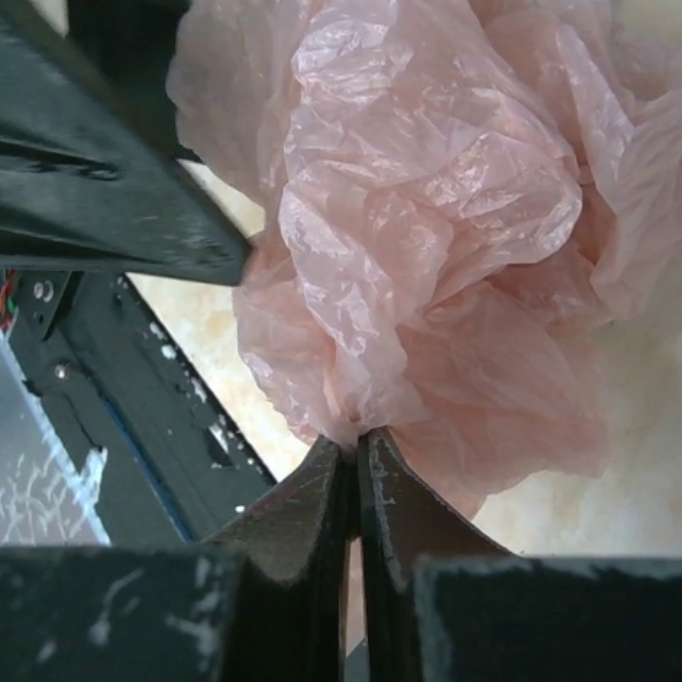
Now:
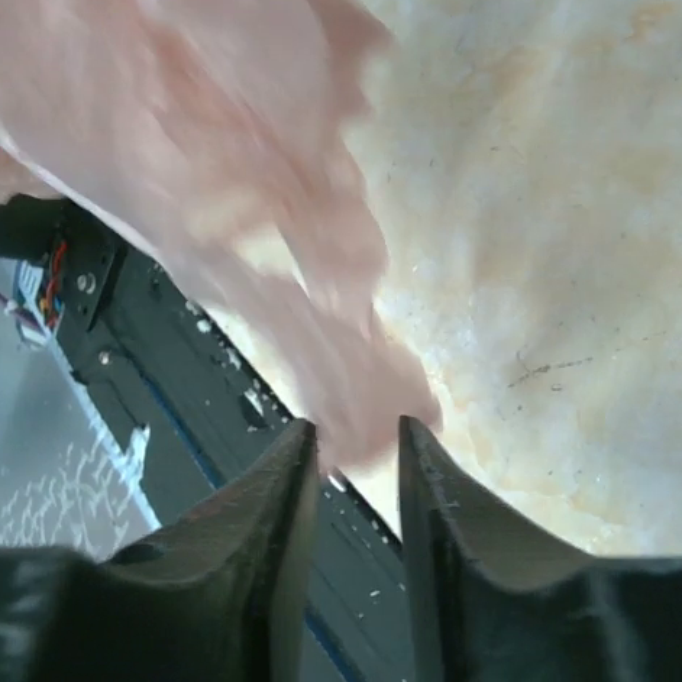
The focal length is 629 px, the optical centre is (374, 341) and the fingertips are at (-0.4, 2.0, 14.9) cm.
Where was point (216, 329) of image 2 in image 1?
[182, 356]
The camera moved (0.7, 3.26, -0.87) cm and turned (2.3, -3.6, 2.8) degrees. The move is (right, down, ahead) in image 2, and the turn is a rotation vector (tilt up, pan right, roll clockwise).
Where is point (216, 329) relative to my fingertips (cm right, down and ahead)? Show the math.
Same point in image 1: (182, 356)
Lens distortion: small
With the camera's turn undone = (182, 356) rotated by (-2.3, 3.6, -2.8) degrees = (226, 389)
Parallax in y = 389 − 329 = 60 px
Pixels from centre = 389 − 341 = 48 px
Depth = (focal length × move down − pixels from centre × move ahead) ÷ parallax = (629 × 3.26 − 48 × (-0.87)) ÷ 60 = (2050.54 − (-41.76)) ÷ 60 = 2092.3 ÷ 60 = 34.9 cm
Right of the camera = (x − centre x) × depth ÷ focal length = (216 − 374) × 34.9 ÷ 629 = -8.8 cm
Down from the camera = (y − centre y) × depth ÷ focal length = (329 − 341) × 34.9 ÷ 629 = -0.7 cm
From the fingertips = (right, down, depth) − fingertips = (-8.8, -0.7, 34.9) − (-0.4, 2.0, 14.9) = (-8.4, -2.7, 20.0) cm
Is that point where the fingertips would close? no
